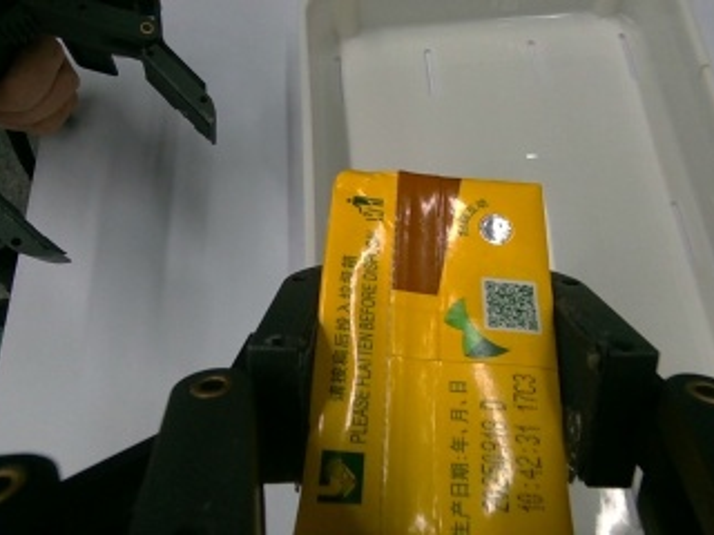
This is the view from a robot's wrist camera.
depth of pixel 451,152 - 27.6 cm.
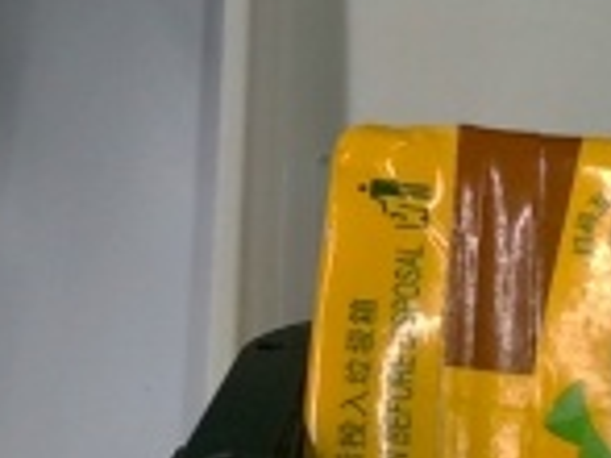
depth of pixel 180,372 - 20.2 cm.
